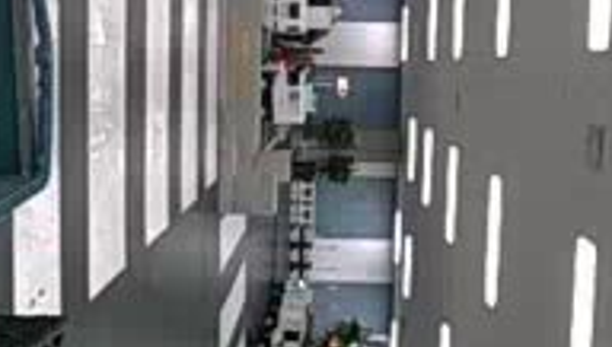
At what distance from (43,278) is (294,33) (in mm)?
7245

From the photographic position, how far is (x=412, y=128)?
12630mm

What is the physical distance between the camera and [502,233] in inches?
249.58

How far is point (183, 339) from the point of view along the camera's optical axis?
5.439 metres

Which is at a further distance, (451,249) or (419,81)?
(419,81)

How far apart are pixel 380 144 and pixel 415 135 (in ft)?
5.919

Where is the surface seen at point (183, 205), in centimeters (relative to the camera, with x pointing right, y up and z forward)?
(-90.4, -22.8, 520.6)

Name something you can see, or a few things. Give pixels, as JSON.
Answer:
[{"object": "crate", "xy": [39, 62]}]

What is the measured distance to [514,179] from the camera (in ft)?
19.494

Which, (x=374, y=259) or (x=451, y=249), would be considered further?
(x=374, y=259)

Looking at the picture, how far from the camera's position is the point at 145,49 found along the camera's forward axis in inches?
156.38

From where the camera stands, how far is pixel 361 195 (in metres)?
14.247

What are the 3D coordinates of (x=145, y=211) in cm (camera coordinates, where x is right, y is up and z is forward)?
(-94.6, -21.9, 415.1)

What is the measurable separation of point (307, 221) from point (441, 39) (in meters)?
5.659

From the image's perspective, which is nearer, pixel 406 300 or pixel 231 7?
pixel 231 7

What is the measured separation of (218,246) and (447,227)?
11.047 feet

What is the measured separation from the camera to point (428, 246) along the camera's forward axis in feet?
34.625

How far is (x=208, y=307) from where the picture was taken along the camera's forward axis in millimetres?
6431
